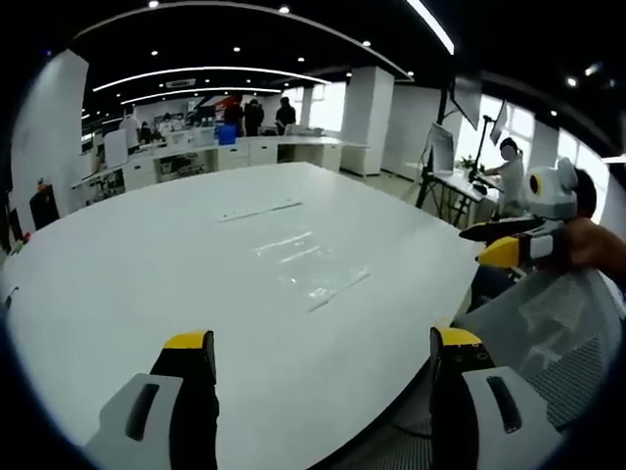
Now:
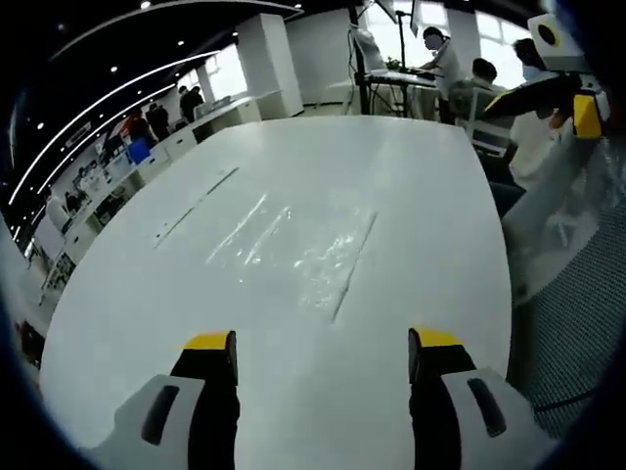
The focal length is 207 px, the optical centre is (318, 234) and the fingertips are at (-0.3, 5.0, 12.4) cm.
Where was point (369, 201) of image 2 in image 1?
[373, 267]
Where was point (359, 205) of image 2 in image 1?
[366, 266]
